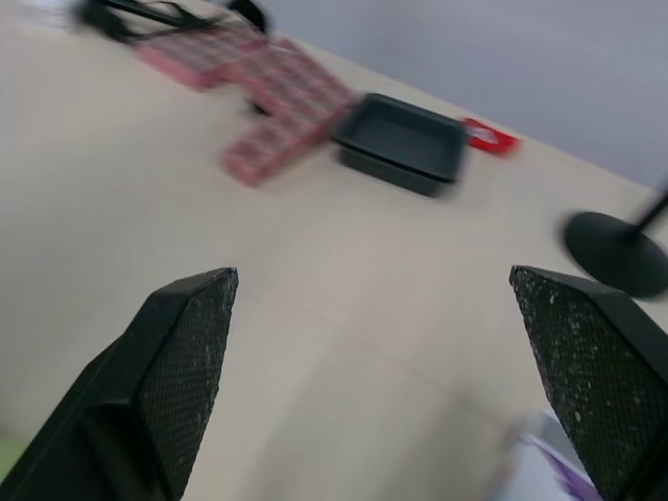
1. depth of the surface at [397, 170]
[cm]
36.6 cm
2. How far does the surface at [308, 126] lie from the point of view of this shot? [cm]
37.4 cm
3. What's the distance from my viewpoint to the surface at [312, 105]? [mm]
397 mm
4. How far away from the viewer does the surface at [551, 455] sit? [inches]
7.8 in
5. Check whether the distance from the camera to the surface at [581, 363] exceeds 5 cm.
yes
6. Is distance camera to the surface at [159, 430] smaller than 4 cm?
no
